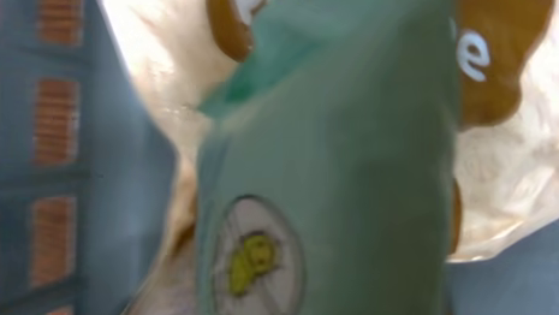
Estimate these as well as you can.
> Of the surface at x=554, y=283 and the surface at x=83, y=54, which has the smaller depth?
The surface at x=554, y=283
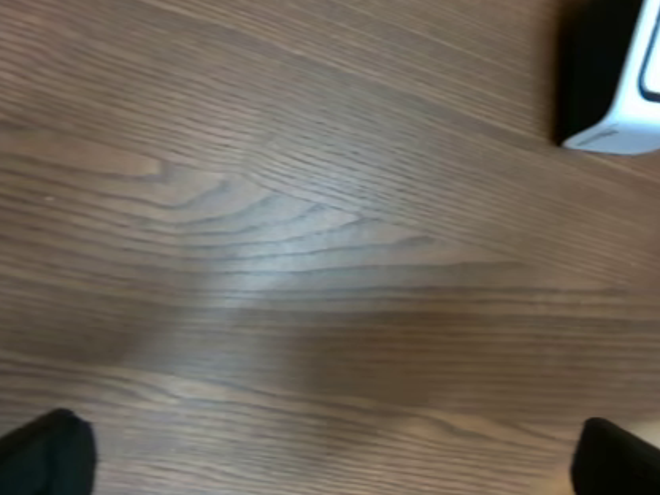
> Of the white scanner at x=659, y=51 and the surface at x=573, y=157, which has the smaller depth?
The white scanner at x=659, y=51
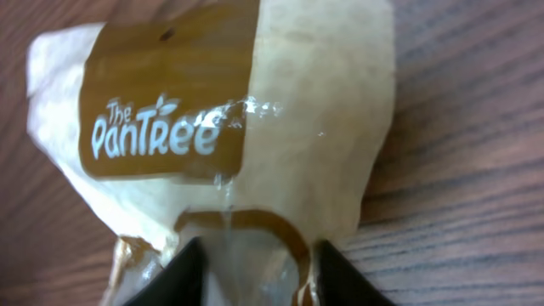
> Of the surface at x=229, y=229 and the surface at x=99, y=25, which has the smaller depth?
The surface at x=229, y=229
